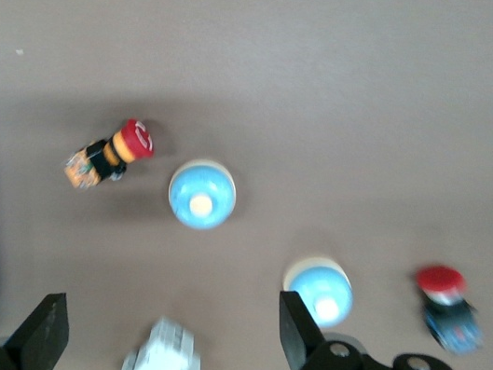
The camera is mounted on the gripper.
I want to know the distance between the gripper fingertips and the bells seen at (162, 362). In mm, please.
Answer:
Approx. 239 millimetres
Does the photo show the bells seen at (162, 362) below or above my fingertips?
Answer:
Below
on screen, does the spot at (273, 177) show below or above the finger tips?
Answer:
Above
